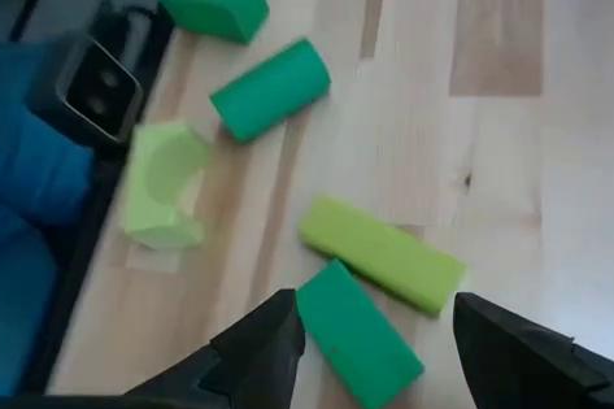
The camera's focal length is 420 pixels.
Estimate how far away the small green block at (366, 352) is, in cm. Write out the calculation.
True size ≈ 5.9 cm
Edge pixels: (309, 281), (398, 392)
Size in pixels = √((398 - 309)² + (392 - 281)²) = 142 px
Distance from the camera = focal length · true size / size in pixels = 420 · 5.9 / 142 = 17.5 cm
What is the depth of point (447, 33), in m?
0.24
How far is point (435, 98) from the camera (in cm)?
22.3
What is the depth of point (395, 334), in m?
0.17
